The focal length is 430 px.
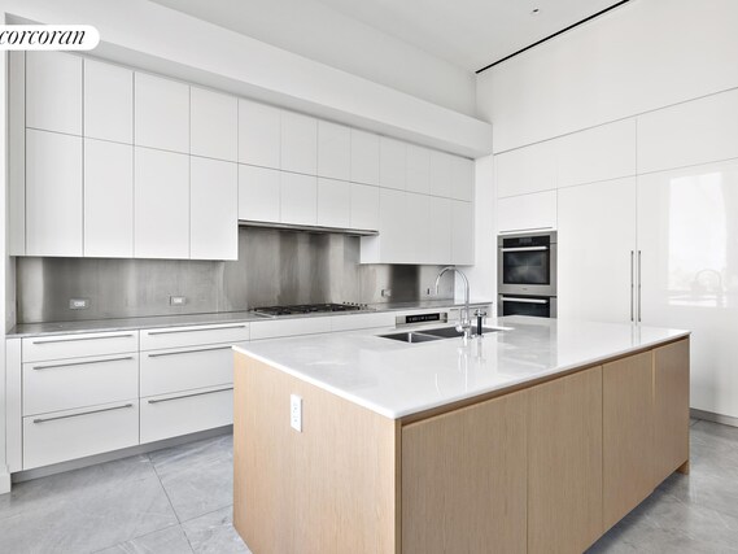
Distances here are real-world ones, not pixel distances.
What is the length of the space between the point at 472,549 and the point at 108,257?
2.79 m

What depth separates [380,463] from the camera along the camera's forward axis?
108 cm

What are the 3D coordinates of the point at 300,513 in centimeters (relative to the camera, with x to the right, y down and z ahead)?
(-22, 76, 140)

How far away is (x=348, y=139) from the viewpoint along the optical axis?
4022 mm

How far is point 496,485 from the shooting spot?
1.29m

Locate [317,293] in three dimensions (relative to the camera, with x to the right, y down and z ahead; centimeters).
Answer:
(-50, 16, 420)

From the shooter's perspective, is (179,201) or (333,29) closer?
(179,201)

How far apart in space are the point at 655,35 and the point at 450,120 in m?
1.84

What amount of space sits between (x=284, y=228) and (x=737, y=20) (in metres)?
3.84

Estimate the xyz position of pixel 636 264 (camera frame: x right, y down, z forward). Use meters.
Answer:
(2.30, -0.11, 3.71)

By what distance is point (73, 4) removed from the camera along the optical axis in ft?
8.22

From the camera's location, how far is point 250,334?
313 centimetres

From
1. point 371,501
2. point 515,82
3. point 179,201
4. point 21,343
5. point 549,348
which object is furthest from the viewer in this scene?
point 515,82

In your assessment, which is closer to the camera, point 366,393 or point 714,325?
point 366,393

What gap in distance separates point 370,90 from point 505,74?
1.91 meters

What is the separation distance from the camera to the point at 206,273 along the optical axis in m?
3.55

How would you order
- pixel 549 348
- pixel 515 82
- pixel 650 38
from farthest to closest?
pixel 515 82
pixel 650 38
pixel 549 348

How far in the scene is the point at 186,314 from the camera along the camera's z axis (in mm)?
3422

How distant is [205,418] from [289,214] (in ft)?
5.59

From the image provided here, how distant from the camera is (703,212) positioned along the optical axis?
3311 millimetres

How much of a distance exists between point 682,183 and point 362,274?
2895 millimetres

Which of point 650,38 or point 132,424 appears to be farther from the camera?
point 650,38

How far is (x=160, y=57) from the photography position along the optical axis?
2766mm
